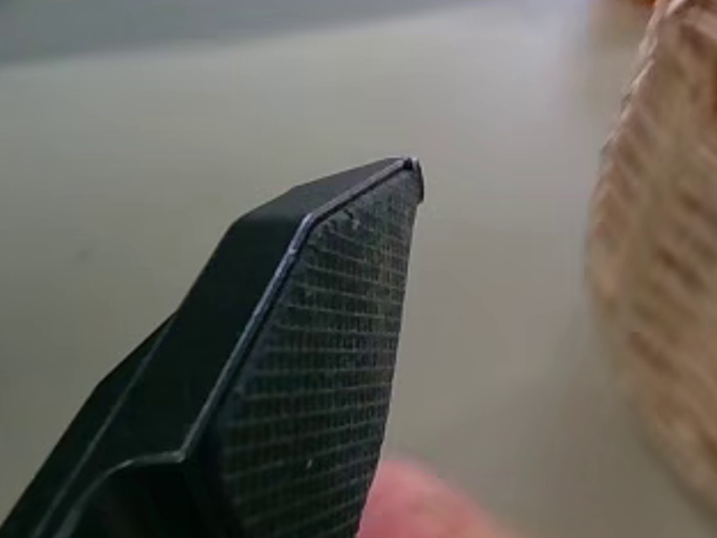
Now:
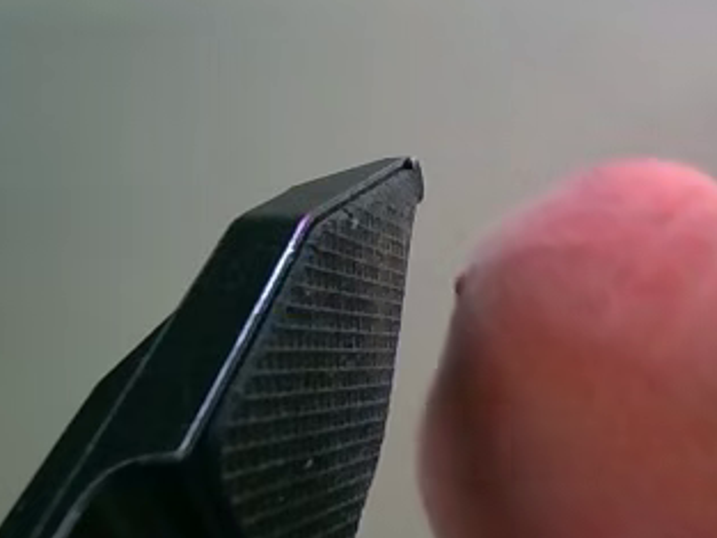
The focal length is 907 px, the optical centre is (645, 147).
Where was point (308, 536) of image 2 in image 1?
on the gripper
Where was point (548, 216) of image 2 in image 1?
hidden
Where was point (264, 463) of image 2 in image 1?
on the gripper
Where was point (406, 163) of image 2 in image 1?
on the gripper
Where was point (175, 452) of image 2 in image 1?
on the gripper
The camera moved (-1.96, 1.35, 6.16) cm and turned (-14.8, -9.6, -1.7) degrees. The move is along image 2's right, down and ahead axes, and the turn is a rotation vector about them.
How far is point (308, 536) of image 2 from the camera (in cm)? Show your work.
Same point in image 1: it moves with the camera, so can't triangulate
Depth ≈ 6.9 cm
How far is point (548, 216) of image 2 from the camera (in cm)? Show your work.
Same point in image 1: hidden, so can't triangulate
Depth ≈ 10.4 cm
